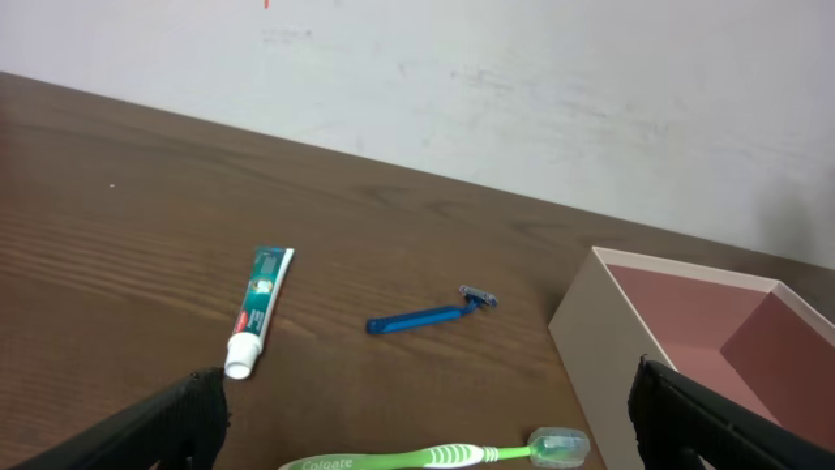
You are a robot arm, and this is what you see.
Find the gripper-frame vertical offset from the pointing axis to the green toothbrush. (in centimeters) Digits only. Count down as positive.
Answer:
+16.6
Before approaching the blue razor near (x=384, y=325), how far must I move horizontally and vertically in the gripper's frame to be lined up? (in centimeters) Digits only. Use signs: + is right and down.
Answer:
[-2.8, +13.6]
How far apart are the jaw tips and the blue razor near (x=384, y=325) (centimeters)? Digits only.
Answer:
24.0
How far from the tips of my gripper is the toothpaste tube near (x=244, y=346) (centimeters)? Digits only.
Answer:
20.8
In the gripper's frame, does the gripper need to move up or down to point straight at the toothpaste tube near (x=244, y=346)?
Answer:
down
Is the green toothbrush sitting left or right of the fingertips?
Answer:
right
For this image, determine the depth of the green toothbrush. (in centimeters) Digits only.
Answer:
26.6
